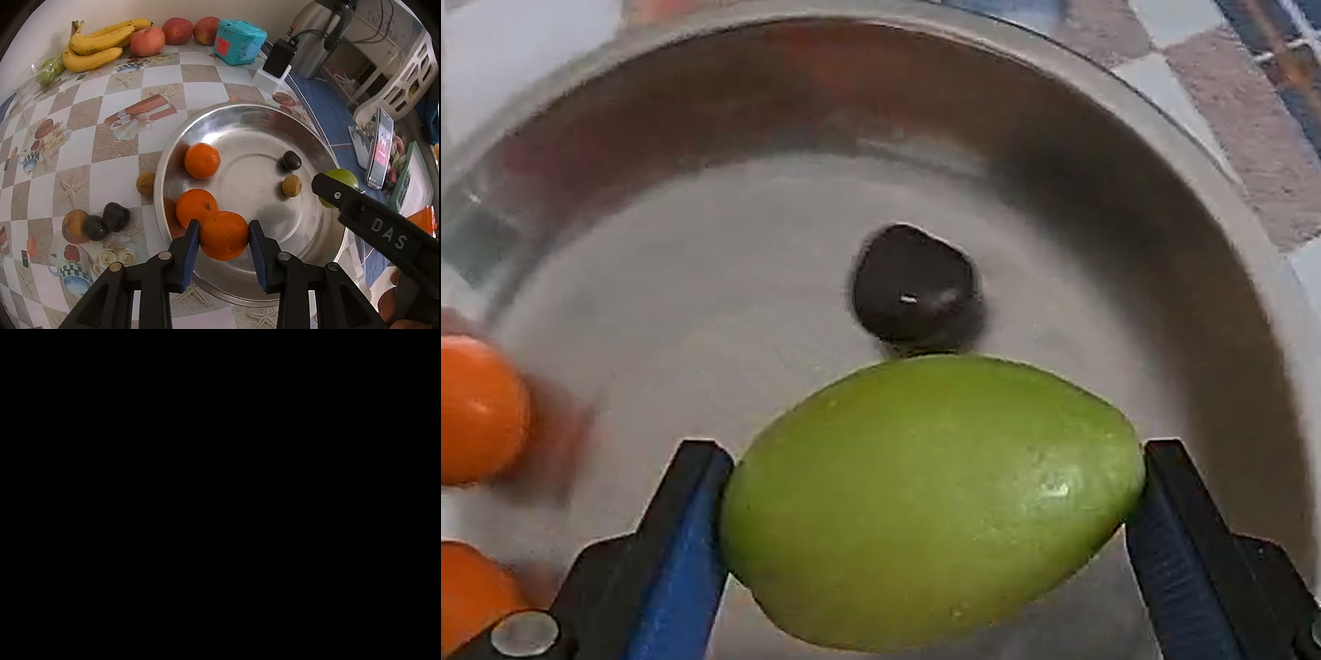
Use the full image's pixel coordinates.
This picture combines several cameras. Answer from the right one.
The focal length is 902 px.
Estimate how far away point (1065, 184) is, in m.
0.195
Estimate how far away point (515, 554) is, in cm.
19.8
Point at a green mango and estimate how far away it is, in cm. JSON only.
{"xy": [931, 523], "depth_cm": 10.2}
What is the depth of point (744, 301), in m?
0.215
